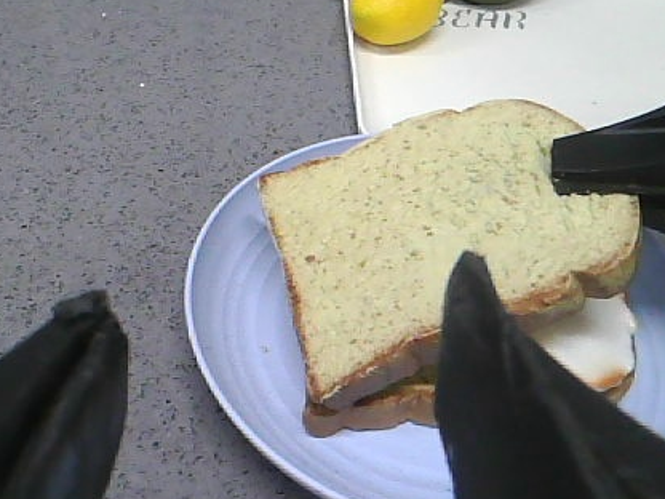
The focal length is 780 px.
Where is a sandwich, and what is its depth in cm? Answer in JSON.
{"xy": [373, 223], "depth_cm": 33.2}
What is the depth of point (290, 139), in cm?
47.3
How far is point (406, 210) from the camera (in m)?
0.331
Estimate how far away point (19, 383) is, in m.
0.085
